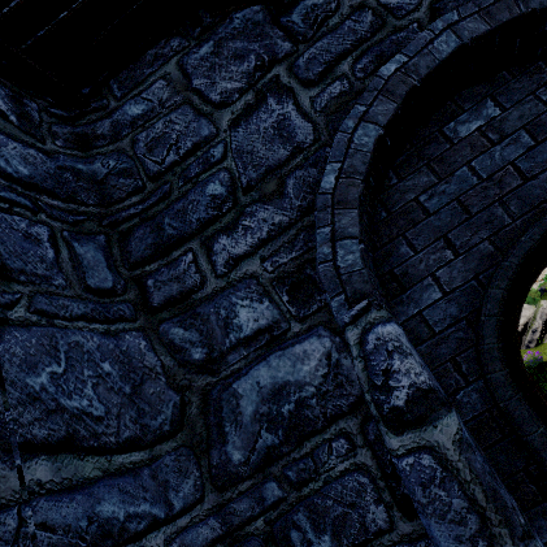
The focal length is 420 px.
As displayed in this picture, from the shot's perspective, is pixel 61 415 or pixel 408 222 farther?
pixel 408 222

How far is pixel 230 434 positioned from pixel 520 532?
66.0 inches

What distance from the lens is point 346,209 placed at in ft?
9.09

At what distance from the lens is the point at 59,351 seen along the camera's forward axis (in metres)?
2.45

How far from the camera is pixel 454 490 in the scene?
214cm

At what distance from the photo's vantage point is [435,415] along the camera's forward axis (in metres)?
2.25

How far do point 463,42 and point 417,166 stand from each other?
36.8 inches

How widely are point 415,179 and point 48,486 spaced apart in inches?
117

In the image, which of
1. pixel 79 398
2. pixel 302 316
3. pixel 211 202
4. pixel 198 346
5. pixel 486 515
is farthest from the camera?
pixel 211 202

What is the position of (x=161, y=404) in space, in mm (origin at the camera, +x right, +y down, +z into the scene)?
(-718, 834, 2850)

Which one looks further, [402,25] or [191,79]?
[191,79]

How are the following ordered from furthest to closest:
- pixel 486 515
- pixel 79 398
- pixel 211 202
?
pixel 211 202 → pixel 79 398 → pixel 486 515

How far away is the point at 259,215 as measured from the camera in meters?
3.11

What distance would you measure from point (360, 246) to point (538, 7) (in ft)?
6.53

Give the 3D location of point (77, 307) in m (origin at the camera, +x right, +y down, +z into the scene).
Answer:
(-1.24, 0.20, 2.77)

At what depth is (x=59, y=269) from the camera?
2.81 meters

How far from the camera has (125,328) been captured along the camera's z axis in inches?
118

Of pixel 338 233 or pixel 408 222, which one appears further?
pixel 408 222

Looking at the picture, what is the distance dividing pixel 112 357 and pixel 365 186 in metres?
2.02

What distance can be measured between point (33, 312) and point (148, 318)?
0.85m

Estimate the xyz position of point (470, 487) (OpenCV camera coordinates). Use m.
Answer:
(0.98, 1.05, 2.11)

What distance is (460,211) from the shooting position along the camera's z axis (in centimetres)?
304

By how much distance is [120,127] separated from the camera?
12.6 ft
